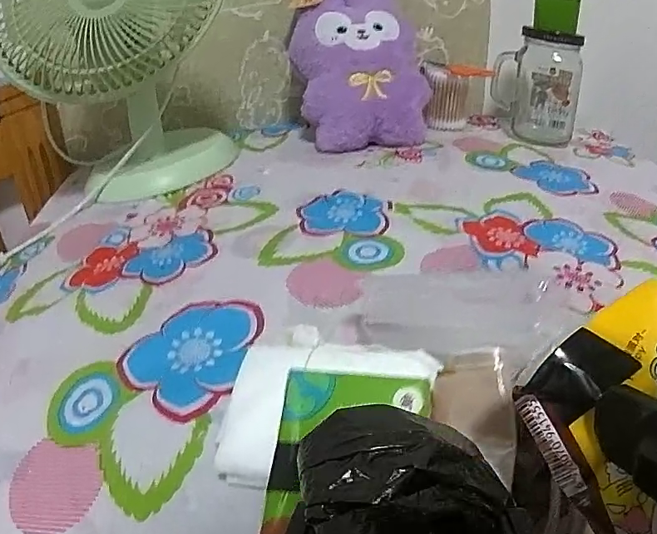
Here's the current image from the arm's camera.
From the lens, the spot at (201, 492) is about 0.197 meters away.
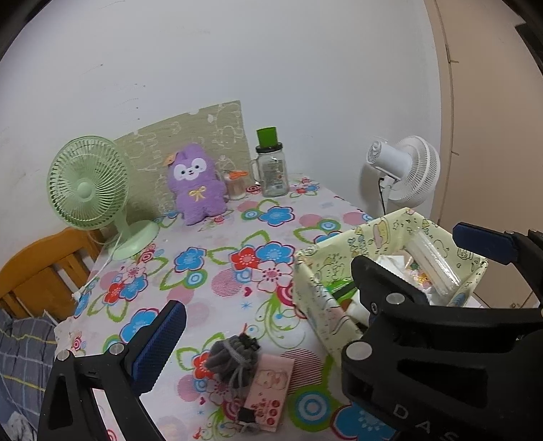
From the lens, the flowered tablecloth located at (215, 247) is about 0.450 meters away.
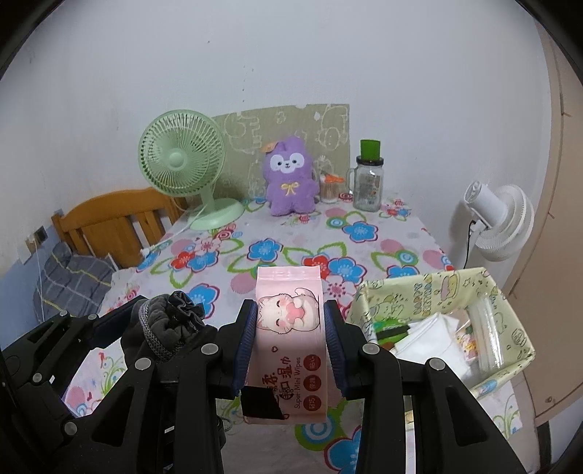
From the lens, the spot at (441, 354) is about 0.163 meters away.
